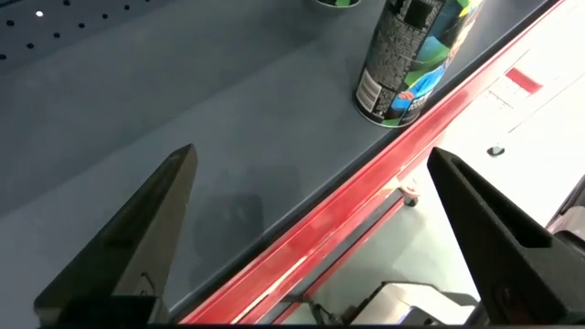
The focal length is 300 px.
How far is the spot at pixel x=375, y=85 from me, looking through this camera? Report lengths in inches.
Its depth is about 10.0 inches.

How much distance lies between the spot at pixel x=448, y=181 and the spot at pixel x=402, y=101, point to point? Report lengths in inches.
approx 6.2 inches

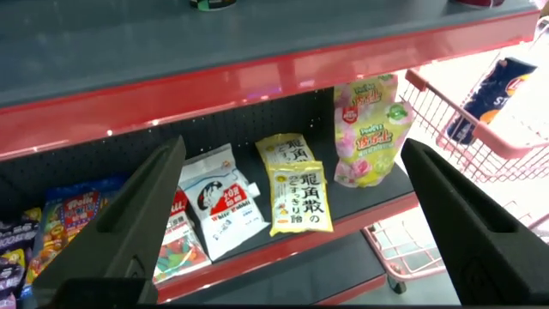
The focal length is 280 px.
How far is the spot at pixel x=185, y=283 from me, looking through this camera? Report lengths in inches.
Its depth is about 21.5 inches.

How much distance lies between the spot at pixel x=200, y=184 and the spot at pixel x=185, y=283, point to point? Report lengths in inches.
approx 7.8 inches

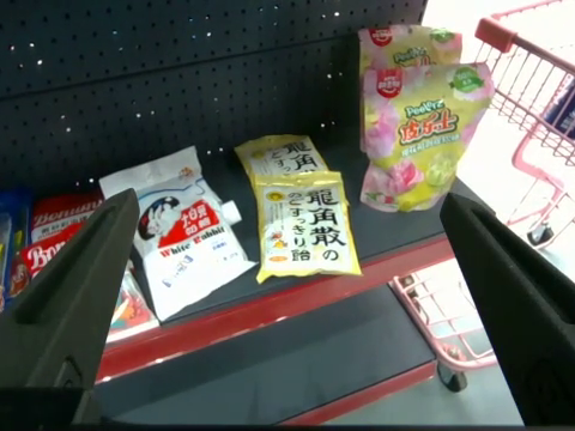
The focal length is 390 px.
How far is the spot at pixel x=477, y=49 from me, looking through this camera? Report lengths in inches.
Its depth is about 26.3 inches.

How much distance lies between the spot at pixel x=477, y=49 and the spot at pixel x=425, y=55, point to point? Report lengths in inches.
approx 4.3 inches

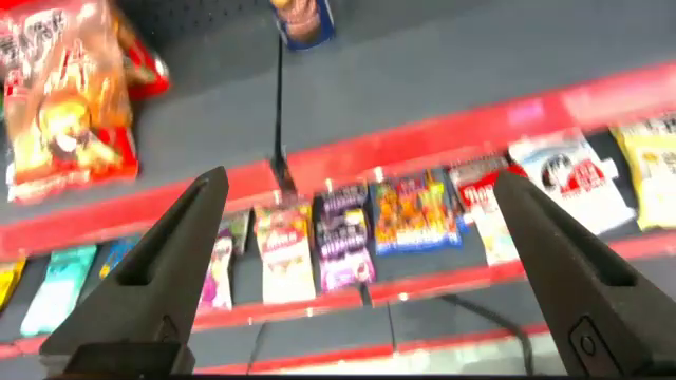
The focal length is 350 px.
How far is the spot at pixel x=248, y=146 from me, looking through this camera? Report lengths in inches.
Its depth is about 14.0 inches.

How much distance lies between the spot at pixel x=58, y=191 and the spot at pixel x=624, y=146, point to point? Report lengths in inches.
approx 36.0 inches

